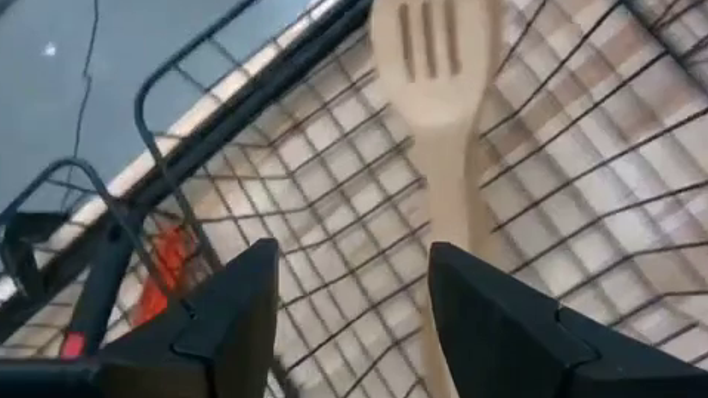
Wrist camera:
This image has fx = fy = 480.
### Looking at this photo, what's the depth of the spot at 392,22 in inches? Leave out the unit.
10.2

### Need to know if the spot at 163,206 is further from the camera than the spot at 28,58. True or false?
false

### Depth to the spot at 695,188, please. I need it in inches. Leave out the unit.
12.2

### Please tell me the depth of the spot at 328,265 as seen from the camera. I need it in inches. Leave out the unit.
13.6

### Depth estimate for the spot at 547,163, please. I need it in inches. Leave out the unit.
12.9

